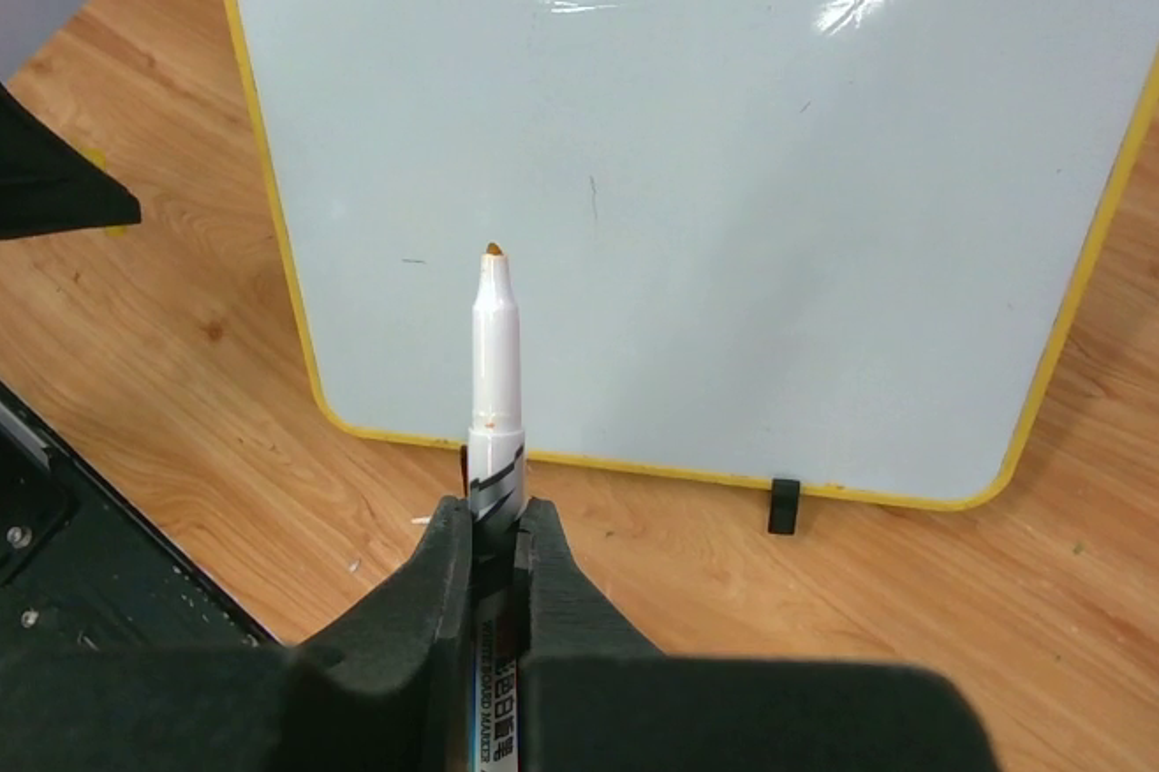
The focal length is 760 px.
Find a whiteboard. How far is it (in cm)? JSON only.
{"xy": [788, 189], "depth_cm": 29.5}
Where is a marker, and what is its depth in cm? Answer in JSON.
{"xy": [497, 439], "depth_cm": 12.6}
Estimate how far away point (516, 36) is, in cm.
29.0
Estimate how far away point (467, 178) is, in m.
0.326
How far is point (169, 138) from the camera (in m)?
0.571
